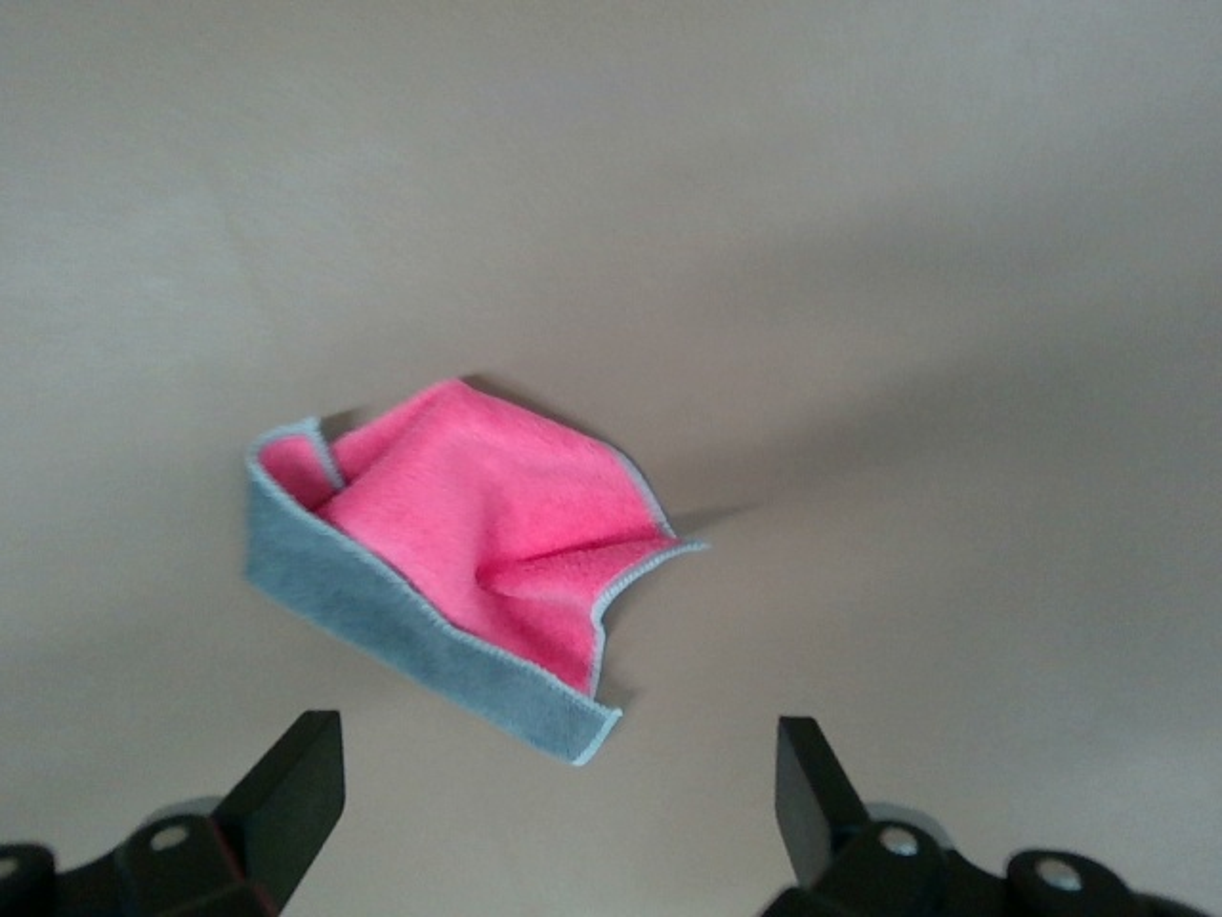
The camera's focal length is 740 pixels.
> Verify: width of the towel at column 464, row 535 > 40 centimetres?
no
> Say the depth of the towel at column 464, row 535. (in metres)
0.328
